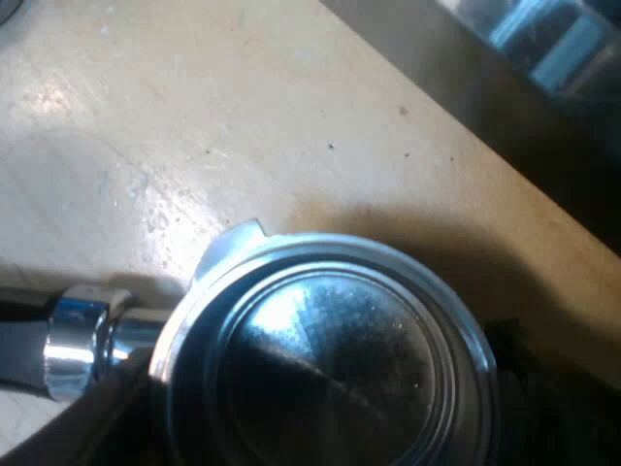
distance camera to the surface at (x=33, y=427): 0.153m
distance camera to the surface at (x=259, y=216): 0.140m
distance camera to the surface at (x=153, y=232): 0.144m
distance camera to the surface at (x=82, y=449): 0.076m
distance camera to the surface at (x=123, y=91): 0.143m
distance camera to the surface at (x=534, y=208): 0.130m
